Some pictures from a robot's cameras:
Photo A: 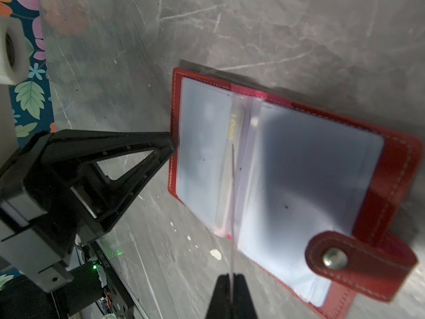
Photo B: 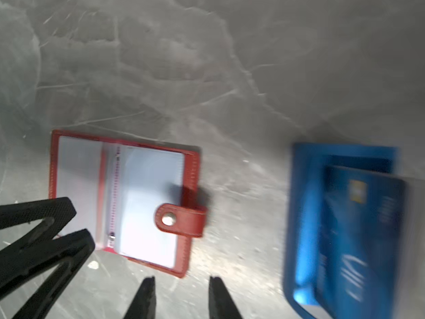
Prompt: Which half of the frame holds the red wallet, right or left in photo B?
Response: left

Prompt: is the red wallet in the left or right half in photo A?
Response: right

